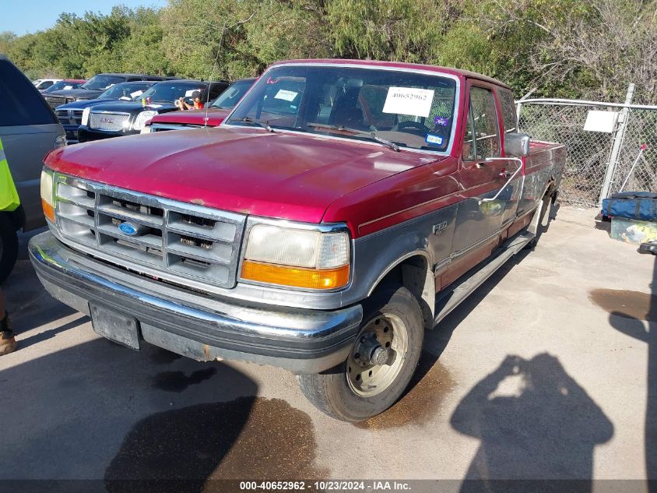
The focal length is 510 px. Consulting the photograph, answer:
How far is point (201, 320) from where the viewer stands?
246 cm

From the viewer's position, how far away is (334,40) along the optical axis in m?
16.0

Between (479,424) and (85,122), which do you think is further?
(85,122)

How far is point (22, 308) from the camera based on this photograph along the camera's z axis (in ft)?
14.3

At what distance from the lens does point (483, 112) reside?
4.12 meters

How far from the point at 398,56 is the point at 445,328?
11.8m

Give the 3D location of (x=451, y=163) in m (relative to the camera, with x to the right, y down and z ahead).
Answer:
(0.82, -0.56, 3.43)

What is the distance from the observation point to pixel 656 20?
9480 millimetres

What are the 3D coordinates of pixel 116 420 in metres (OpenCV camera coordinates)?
(-1.24, 1.02, 3.01)

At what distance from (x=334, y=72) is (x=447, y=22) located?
11409 mm

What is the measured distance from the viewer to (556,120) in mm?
9778

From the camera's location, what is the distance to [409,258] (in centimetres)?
322

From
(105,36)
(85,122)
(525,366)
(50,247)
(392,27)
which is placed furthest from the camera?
(105,36)

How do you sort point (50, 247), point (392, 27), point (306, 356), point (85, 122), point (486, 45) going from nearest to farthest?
point (306, 356) → point (50, 247) → point (85, 122) → point (486, 45) → point (392, 27)

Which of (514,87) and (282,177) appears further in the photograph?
(514,87)

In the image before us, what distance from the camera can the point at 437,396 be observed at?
11.4 feet

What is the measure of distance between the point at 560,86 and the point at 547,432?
33.1ft

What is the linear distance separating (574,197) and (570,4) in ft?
12.5

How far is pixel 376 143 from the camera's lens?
3547mm

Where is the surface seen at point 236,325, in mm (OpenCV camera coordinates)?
(-431, 367, 2399)

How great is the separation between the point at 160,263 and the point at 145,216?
26cm

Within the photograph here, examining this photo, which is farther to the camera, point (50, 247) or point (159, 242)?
point (50, 247)

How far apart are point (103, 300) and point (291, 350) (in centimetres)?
112
